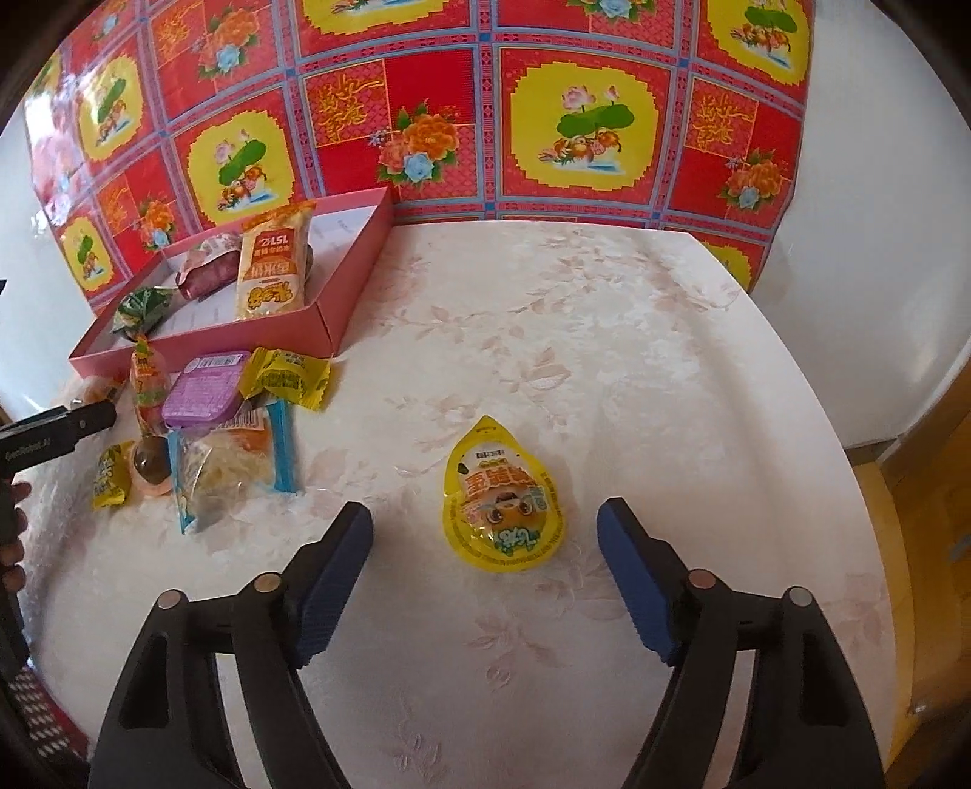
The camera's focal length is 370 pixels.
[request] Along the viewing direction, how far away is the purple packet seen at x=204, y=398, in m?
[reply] The purple packet seen at x=204, y=398 sits 0.139 meters from the camera.
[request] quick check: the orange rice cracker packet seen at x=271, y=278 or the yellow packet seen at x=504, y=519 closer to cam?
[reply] Of the yellow packet seen at x=504, y=519 and the orange rice cracker packet seen at x=271, y=278, the one nearer the lens is the yellow packet.
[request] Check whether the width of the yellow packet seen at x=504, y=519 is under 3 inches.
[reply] Yes.
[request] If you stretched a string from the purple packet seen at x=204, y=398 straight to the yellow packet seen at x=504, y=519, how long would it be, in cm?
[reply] distance from the purple packet seen at x=204, y=398 to the yellow packet seen at x=504, y=519 is roughly 14.8 centimeters
